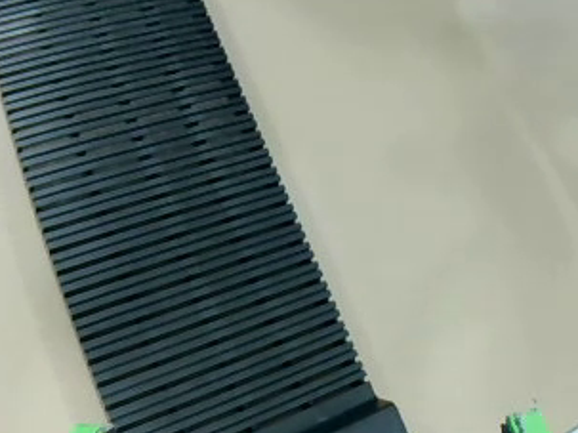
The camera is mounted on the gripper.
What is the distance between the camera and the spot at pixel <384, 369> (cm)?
~51.1 centimeters
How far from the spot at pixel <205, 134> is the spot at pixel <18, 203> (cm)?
~14.6 centimeters
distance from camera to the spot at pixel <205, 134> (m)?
~0.510 meters
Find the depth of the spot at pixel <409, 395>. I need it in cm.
~50.9 centimeters
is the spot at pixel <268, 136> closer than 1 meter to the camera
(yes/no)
yes
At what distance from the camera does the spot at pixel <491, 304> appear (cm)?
~56.0 centimeters
